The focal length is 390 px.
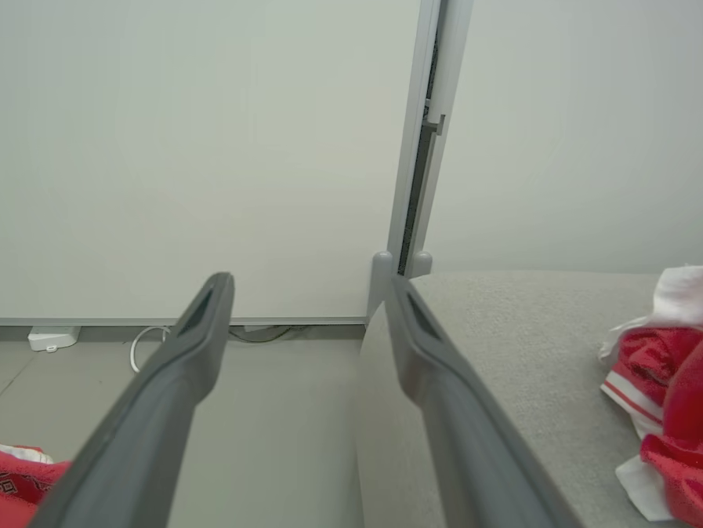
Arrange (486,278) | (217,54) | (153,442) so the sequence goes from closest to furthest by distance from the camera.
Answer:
(153,442) < (486,278) < (217,54)

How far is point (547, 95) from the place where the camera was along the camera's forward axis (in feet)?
2.148

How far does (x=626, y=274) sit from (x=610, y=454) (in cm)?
35.1

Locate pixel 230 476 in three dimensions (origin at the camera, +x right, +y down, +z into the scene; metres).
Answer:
(-0.189, 0.334, 0.577)

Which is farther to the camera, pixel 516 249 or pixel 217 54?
pixel 516 249

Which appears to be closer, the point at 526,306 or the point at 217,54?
the point at 526,306

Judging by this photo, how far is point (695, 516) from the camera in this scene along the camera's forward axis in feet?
0.663

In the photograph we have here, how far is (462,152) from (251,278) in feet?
1.508

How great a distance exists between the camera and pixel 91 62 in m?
0.534

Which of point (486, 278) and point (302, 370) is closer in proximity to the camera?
point (486, 278)

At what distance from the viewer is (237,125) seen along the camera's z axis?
0.613 metres

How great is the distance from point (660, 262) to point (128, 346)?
1171 millimetres

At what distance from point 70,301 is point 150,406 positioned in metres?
0.859

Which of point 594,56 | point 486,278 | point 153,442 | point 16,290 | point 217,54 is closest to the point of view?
point 153,442

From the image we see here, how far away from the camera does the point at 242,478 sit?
577mm

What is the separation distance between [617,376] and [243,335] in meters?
0.734

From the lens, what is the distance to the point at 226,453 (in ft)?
2.003

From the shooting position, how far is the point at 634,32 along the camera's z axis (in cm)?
62.0

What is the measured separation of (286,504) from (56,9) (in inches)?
31.43

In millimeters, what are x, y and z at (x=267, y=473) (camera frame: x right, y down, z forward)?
(-133, 333, 591)

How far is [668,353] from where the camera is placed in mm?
257

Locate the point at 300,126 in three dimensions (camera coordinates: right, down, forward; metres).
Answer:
(-0.086, -0.228, 0.629)

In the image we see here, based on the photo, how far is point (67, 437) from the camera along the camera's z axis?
0.593 meters
